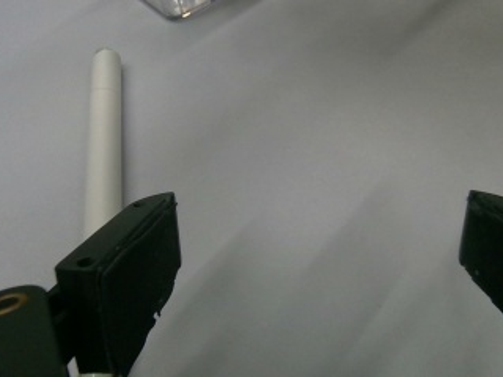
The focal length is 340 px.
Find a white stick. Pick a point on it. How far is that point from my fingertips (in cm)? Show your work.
Where the fingertips would meet: at (315, 208), depth ≈ 11.2 cm
White stick: at (102, 176), depth ≈ 13.1 cm
Forward = object depth − fingertip depth = 13.1 − 11.2 = 1.9 cm
Right of the fingertips ≈ -8.1 cm
Down from the fingertips ≈ -1.1 cm
Total distance = √(forward² + right² + down²) = √(1.9² + (-8.1)² + (-1.1)²) = 8.4 cm
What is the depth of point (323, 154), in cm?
14.6
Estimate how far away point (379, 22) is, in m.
0.190
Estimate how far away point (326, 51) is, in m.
0.178
